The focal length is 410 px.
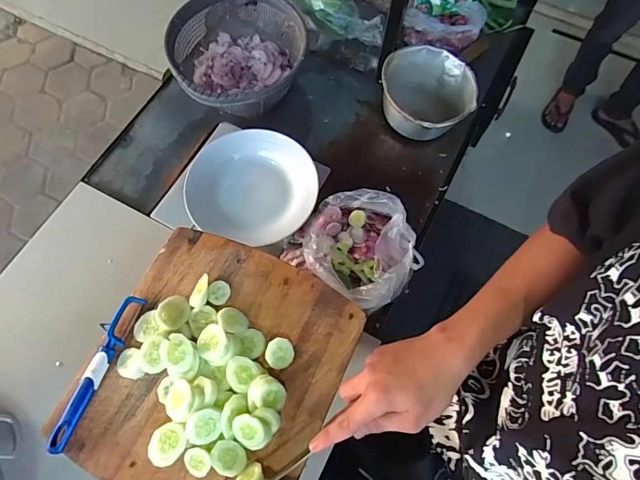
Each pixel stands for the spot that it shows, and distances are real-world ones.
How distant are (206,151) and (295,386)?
443 mm

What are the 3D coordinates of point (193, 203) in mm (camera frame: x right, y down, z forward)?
(-215, -61, 688)

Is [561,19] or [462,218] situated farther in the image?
[561,19]

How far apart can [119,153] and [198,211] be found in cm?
22.4

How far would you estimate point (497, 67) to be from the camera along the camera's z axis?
0.854 meters

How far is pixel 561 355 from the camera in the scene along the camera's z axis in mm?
344

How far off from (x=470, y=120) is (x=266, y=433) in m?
0.627

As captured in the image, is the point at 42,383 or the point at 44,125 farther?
the point at 44,125

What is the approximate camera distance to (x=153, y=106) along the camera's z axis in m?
0.806

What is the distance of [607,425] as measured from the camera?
0.270 m

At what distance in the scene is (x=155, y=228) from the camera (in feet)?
2.287

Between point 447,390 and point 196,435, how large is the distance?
0.869 feet

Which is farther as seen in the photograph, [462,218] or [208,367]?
[462,218]

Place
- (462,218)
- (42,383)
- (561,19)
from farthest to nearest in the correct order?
(561,19)
(462,218)
(42,383)

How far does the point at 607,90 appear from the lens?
5.771 ft

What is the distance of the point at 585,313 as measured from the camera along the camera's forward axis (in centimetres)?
32.1

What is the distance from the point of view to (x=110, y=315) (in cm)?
64.8

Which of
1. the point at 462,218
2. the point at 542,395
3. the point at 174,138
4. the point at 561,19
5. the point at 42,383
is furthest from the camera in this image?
the point at 561,19

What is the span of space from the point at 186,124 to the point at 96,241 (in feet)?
0.901

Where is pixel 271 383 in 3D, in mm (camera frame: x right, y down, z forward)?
(-54, 160, 451)

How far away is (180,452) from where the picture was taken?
17.13 inches

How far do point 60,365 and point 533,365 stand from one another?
2.111 ft

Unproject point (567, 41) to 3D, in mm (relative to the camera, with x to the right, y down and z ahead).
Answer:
(1146, -921, 1881)
